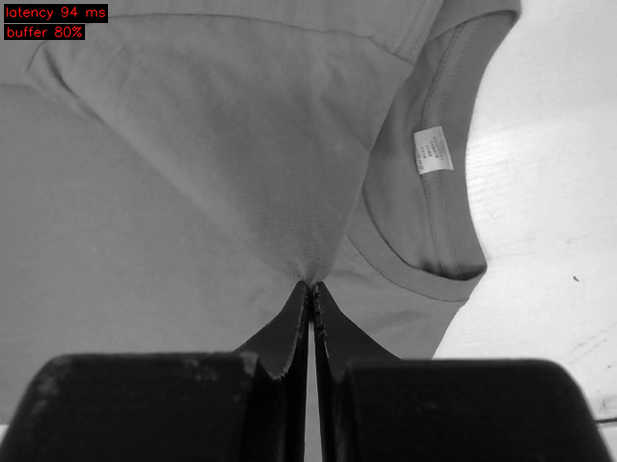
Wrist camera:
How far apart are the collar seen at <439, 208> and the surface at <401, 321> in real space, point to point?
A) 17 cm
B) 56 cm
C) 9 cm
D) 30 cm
C)
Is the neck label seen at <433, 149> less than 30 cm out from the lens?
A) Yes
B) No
A)
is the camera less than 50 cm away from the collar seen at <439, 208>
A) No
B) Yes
B)
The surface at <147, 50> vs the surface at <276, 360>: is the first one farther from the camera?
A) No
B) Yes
B)
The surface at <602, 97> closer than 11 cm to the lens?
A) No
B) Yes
A)
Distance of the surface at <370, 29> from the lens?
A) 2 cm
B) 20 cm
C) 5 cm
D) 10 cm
B)
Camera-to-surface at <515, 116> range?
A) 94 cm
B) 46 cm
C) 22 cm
C)
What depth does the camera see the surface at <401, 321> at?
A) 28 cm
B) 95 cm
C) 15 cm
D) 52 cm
A)
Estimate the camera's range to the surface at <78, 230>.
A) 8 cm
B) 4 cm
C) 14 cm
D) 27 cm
D)
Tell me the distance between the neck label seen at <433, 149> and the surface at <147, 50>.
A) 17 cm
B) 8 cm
A)
